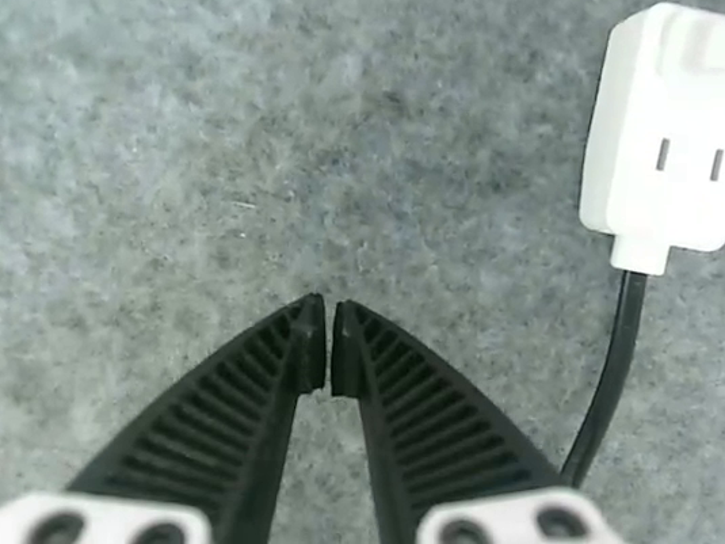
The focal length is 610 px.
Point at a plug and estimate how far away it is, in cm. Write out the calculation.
Pixel: (690, 75)
Edge pixels: (658, 275), (712, 13)
Span in the image = sqrt((712 - 658)^2 + (275 - 13)^2) = 268 px
Real span ≈ 5.6 cm
Distance = focal length * real span / span in the image = 610 * 5.6 / 268 = 12.7 cm
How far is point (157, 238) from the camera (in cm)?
14.2
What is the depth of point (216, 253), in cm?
14.3
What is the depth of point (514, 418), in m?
0.150
